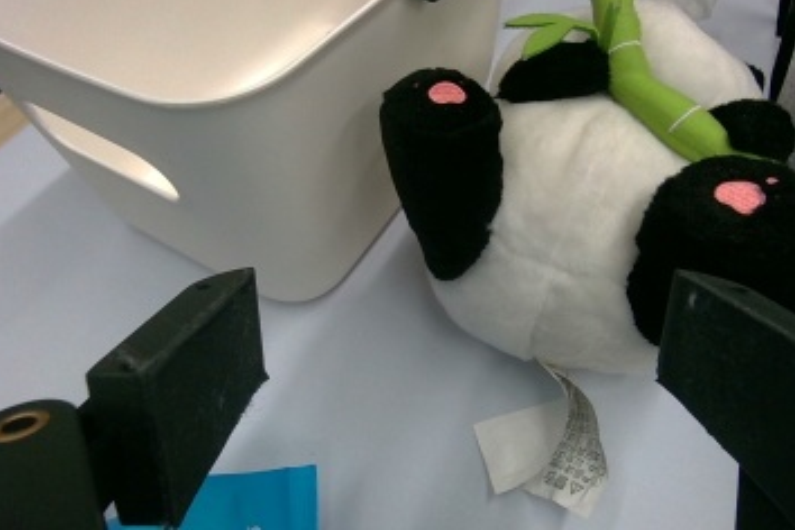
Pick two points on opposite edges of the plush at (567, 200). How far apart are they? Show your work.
True span ≈ 14.8 cm
Opposite edges: (424, 253), (789, 119)
Span in pixels = √((789 − 424)² + (253 − 119)²) = 389 px
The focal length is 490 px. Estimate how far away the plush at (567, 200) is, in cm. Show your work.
Distance from the camera = focal length × true span / span in pixels = 490 × 14.8 / 389 = 18.6 cm
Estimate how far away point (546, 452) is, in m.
0.23
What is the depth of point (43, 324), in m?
0.27
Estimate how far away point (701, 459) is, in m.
0.22
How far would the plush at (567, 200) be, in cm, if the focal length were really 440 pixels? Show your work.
Distance from the camera = focal length × true span / span in pixels = 440 × 14.8 / 389 = 16.7 cm
